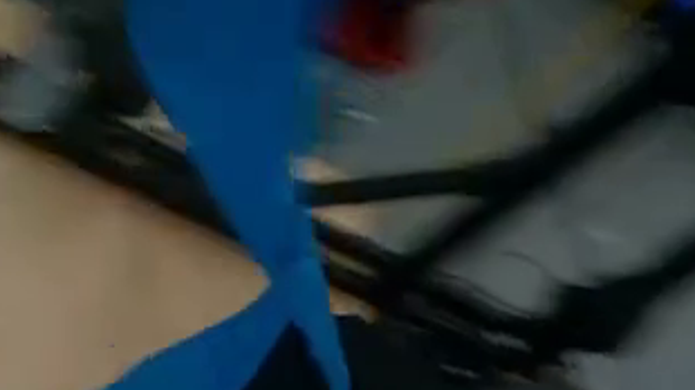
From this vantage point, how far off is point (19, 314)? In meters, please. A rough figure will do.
approximately 0.53 m
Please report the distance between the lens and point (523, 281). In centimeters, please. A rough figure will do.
approximately 280 cm
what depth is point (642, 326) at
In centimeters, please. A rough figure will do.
approximately 87 cm
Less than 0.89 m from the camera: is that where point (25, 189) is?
yes
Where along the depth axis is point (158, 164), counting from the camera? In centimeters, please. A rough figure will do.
approximately 69 cm
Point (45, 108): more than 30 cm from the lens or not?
yes
